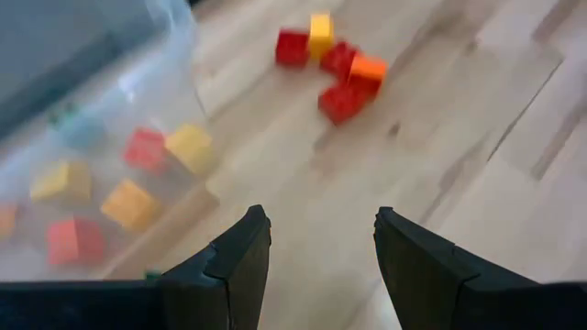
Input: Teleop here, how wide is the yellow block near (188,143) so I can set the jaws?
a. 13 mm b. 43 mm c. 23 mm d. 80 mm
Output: b.
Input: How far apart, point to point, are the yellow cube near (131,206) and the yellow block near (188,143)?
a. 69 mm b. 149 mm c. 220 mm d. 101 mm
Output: a.
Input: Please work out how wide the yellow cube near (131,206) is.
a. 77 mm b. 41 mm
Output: b.
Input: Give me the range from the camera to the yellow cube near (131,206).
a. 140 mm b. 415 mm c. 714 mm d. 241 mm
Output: d.
